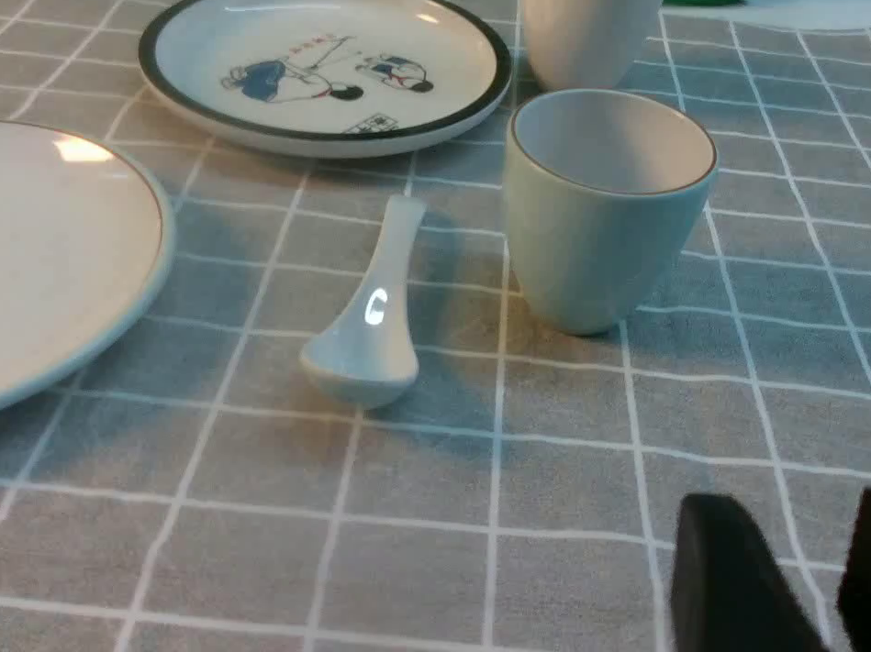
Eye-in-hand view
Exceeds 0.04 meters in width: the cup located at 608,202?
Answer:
Yes
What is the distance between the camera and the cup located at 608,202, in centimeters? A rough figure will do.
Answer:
Around 27 centimeters
